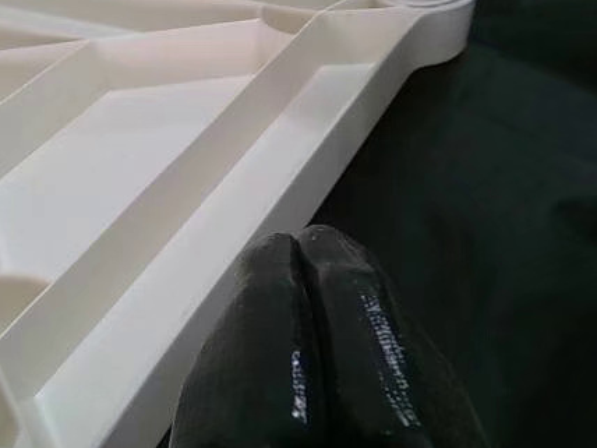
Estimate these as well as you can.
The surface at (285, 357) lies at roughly 2.4 inches from the camera.
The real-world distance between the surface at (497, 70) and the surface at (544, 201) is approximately 3.7 inches.
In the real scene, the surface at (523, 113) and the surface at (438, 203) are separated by 2.9 inches, point to point.
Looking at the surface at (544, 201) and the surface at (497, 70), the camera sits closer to the surface at (544, 201).
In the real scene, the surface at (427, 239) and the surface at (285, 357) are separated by 6.8 inches, point to point.
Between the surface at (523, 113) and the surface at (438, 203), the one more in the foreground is the surface at (438, 203).
